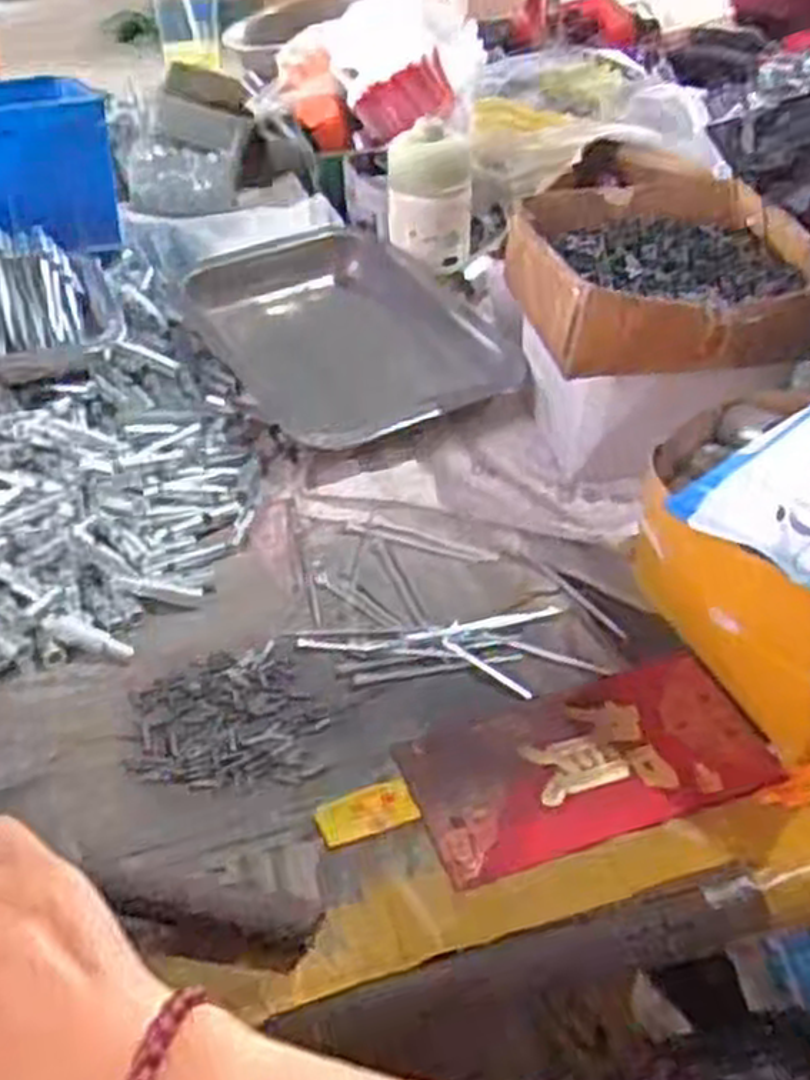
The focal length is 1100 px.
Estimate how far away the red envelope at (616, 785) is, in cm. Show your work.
Opposite edges: (423, 823), (742, 715)
Real size ≈ 16.1 cm
Size in pixels = √((742 - 423)² + (823 - 715)²) = 337 px
Distance from the camera = focal length · real size / size in pixels = 1100 · 16.1 / 337 = 52.6 cm
